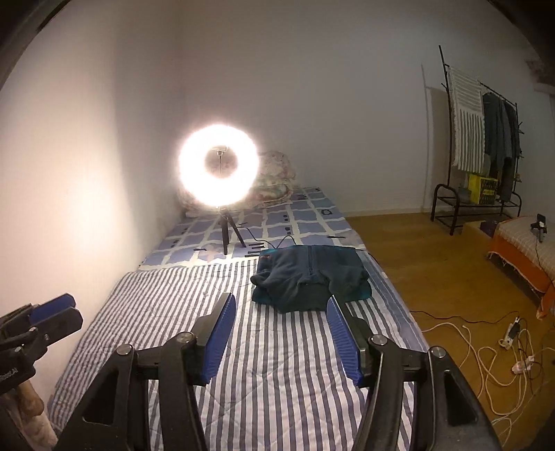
<question>How much does the garment at (295,278) measure along its longest side?</question>
<answer>about 30.8 centimetres</answer>
<question>Which would the camera see as farther away: the clothes rack or the garment at (295,278)?</question>
<answer>the clothes rack</answer>
